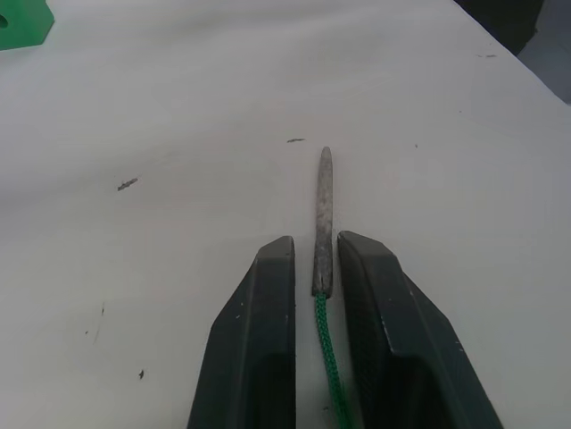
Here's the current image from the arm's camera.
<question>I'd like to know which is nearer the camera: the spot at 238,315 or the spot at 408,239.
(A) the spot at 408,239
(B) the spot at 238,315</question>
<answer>B</answer>
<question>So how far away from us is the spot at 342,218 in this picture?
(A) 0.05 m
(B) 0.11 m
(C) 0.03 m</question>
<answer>B</answer>
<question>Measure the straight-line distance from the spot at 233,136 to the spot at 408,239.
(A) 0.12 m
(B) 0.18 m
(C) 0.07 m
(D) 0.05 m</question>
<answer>C</answer>
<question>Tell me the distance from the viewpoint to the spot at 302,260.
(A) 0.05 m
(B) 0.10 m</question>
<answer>B</answer>
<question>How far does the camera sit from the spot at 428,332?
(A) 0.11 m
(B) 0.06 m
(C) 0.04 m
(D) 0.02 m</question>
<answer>B</answer>
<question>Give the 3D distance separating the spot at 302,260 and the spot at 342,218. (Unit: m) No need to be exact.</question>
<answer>0.02 m.</answer>
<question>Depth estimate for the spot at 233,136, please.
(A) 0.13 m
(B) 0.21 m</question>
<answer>A</answer>
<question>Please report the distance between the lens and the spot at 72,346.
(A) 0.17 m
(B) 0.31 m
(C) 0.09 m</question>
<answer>C</answer>
